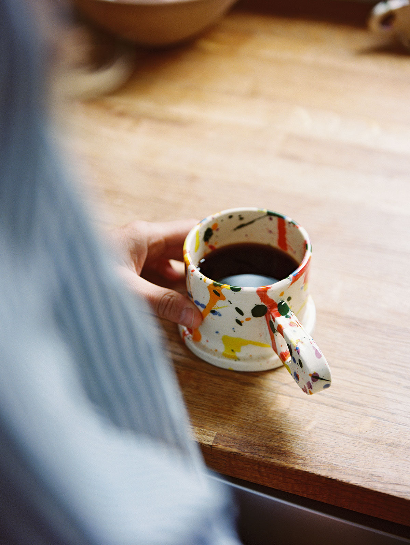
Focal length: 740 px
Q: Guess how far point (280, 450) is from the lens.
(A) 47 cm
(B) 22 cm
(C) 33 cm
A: A
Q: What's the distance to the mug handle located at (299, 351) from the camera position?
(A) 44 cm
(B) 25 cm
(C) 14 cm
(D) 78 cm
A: A
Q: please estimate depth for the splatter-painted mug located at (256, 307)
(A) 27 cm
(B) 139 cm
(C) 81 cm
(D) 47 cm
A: D
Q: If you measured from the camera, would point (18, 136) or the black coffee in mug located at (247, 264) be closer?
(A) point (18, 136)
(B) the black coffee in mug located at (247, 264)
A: A
